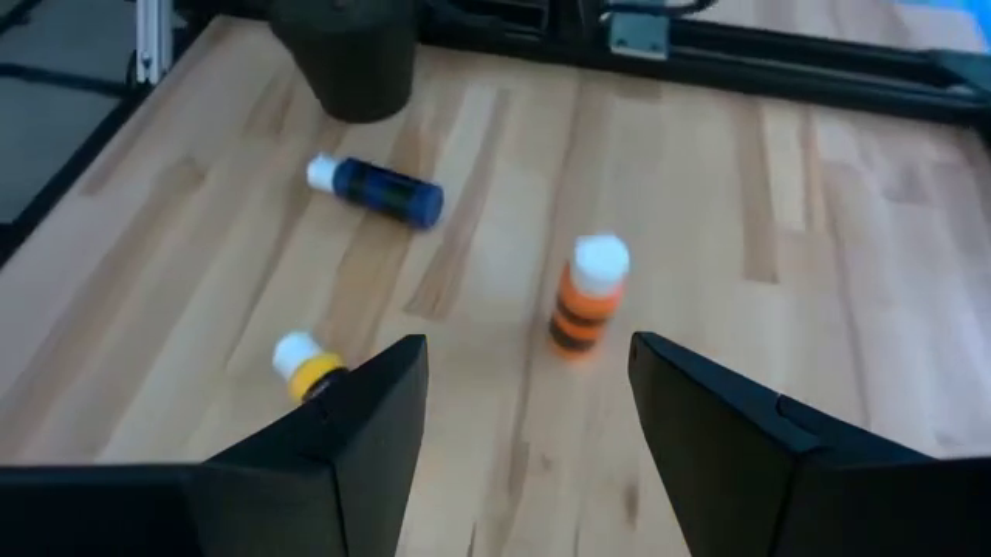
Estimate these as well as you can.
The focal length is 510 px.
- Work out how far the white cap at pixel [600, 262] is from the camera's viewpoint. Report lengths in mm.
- Roughly 248 mm.
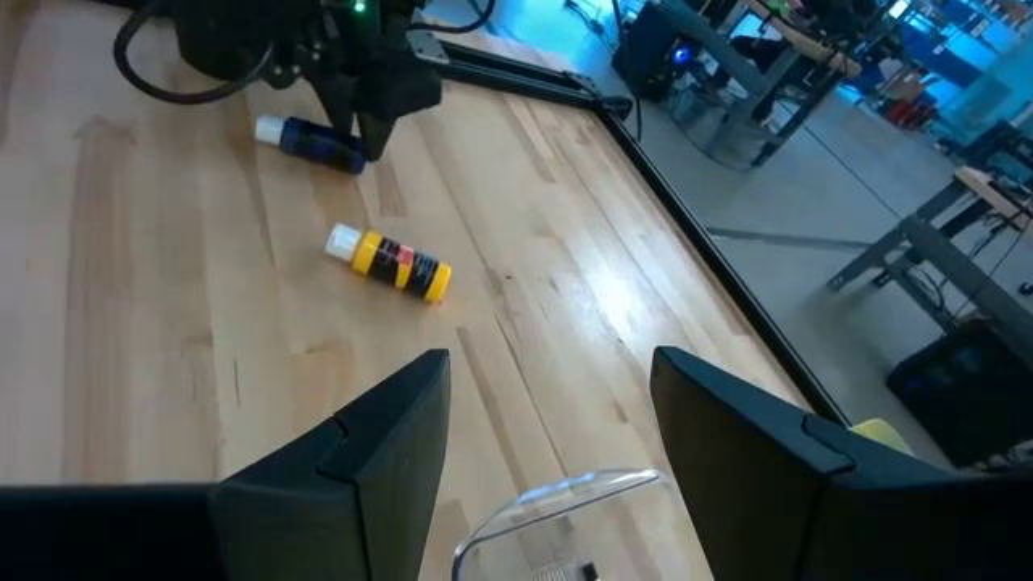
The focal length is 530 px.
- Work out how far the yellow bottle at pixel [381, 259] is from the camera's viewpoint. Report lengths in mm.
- Roughly 419 mm.
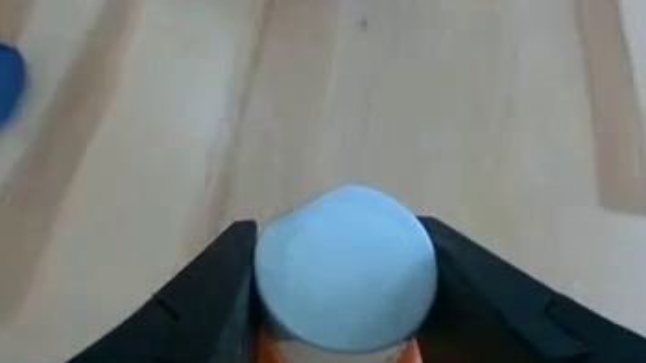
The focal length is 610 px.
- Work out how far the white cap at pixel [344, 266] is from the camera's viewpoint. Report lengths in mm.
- Roughly 91 mm.
